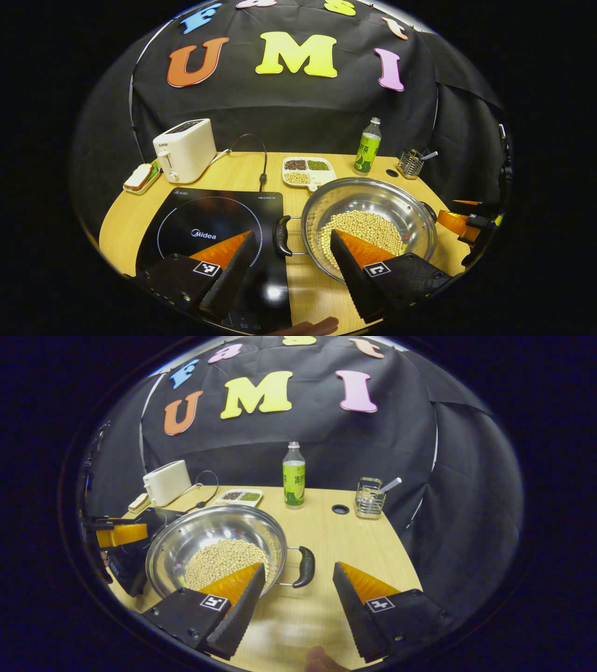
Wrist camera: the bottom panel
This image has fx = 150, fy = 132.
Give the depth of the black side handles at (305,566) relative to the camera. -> 0.192 meters
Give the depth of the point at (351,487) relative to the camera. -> 0.694 meters
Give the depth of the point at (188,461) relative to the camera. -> 0.644 meters
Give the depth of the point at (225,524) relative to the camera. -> 0.310 meters
